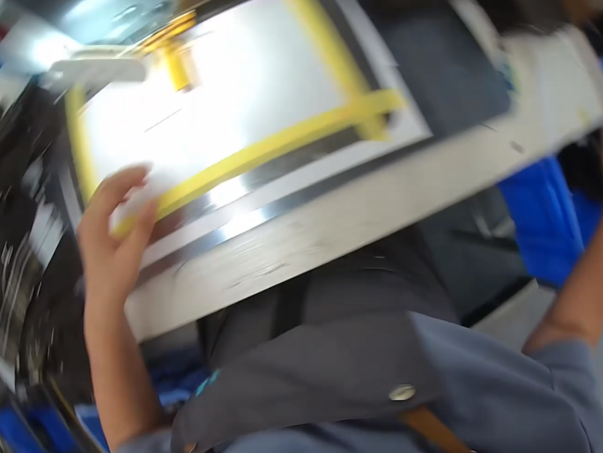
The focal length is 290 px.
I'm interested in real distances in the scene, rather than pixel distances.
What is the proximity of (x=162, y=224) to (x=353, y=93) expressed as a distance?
254 mm

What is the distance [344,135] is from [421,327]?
0.647ft

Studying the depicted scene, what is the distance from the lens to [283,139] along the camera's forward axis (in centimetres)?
28.3

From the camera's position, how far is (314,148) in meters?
0.285

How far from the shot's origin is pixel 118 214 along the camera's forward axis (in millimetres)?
273

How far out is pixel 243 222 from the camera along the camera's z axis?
0.298 metres

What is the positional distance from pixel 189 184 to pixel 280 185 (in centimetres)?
9.9

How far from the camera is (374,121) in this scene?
277mm

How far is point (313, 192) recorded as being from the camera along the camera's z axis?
11.56 inches

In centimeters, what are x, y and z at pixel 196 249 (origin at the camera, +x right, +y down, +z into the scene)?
(-11.8, 2.6, 30.3)

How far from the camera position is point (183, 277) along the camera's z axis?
12.04 inches

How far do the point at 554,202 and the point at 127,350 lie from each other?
634 mm

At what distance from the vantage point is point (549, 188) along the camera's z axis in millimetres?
329

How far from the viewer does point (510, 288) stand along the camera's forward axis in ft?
3.180

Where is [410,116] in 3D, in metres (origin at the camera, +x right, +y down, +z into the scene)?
(0.115, -0.119, 0.273)

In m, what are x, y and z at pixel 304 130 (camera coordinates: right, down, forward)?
(0.002, -0.099, 0.281)
